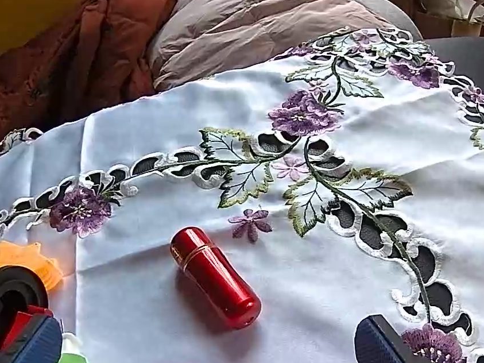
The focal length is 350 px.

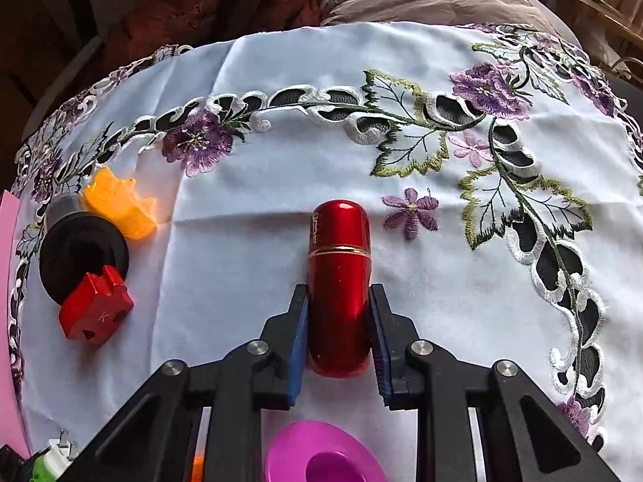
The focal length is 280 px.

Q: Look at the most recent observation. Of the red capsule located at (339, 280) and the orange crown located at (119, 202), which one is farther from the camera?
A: Of the orange crown located at (119, 202) and the red capsule located at (339, 280), the one with the larger depth is the orange crown.
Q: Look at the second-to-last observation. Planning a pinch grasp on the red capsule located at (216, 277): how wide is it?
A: The estimated width of the red capsule located at (216, 277) is 0.023 m.
